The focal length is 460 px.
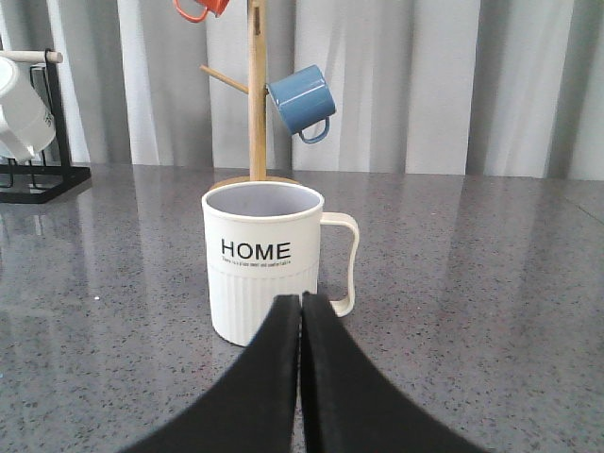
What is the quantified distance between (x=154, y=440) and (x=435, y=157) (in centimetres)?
74.4

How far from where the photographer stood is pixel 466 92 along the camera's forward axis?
709 mm

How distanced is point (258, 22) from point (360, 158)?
293 mm

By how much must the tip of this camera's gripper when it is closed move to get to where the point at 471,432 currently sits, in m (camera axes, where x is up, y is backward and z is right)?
(-0.087, -0.140, 0.091)

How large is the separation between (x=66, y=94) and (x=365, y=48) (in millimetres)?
475

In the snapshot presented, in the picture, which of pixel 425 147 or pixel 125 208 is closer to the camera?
pixel 125 208

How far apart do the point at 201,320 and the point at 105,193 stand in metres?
0.350

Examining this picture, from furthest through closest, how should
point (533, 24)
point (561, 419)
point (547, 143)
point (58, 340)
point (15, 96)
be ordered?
point (547, 143) → point (533, 24) → point (15, 96) → point (58, 340) → point (561, 419)

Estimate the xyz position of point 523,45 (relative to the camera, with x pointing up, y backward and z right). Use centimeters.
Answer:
(24.7, -68.2, 32.6)

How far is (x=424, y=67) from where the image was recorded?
0.708 metres

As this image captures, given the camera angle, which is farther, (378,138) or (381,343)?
(378,138)

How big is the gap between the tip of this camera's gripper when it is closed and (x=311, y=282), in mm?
206

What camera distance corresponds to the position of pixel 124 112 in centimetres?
78.4

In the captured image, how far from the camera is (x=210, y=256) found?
31.1cm

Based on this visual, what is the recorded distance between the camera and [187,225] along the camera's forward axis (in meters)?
0.534

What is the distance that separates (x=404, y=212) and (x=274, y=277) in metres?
0.327

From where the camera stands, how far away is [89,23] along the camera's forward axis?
721 millimetres

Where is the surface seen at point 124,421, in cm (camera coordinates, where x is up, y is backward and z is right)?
(-11.4, -25.9, -9.6)

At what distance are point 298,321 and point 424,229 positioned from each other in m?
0.452

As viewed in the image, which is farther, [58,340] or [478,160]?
[478,160]

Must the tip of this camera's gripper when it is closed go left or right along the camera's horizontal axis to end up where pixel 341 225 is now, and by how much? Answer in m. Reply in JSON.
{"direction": "right", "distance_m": 0.026}

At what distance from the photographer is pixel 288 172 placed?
2.494 ft

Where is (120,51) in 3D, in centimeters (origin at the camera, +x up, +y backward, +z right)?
(26.2, -75.0, -28.5)

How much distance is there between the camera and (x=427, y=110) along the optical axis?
731 millimetres

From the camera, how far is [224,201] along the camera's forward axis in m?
0.343

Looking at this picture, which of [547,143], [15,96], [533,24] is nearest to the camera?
[15,96]

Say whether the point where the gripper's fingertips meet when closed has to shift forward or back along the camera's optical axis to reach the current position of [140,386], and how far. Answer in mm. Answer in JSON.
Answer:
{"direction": "forward", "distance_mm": 168}
